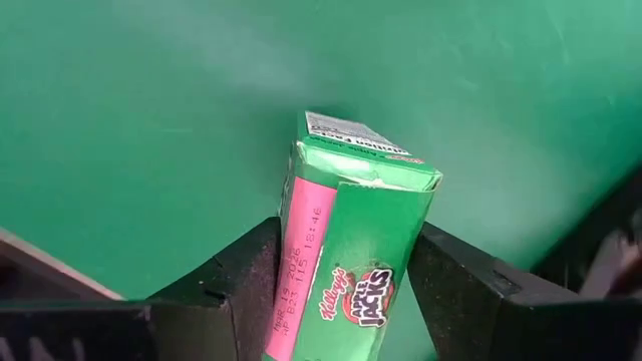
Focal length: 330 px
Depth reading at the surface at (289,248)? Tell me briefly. From the viewpoint of this photo, the surface at (289,248) is 8.7cm away.
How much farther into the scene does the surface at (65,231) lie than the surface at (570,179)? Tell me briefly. The range offset of the surface at (65,231) beyond the surface at (570,179) is 3.9cm.
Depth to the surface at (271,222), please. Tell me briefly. The distance between the lens and the surface at (271,222) is 9.9cm.
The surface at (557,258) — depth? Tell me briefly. Looking through the camera, the surface at (557,258) is about 22.3cm away.
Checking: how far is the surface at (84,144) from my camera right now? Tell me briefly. The surface at (84,144) sits 22.9cm from the camera.
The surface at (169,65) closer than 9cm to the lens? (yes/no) no
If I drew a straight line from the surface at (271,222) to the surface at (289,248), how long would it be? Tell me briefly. The surface at (271,222) and the surface at (289,248) are 1.5cm apart.
